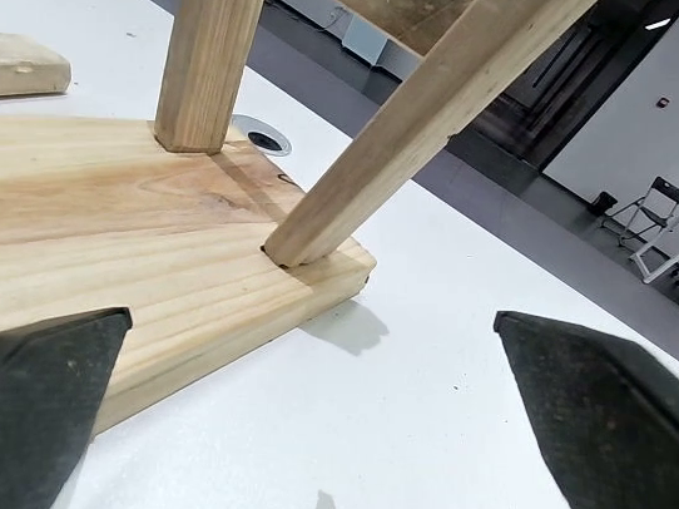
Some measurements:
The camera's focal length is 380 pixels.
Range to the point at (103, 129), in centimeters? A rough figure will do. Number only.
19
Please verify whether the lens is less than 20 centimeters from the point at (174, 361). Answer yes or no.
Yes.
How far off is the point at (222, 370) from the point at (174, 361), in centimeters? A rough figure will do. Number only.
3
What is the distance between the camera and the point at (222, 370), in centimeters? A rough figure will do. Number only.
15
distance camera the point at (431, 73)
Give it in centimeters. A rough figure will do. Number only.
13
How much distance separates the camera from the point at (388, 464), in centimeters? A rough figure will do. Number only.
15
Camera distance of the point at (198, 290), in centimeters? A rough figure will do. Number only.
14
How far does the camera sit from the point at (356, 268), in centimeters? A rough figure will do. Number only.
21
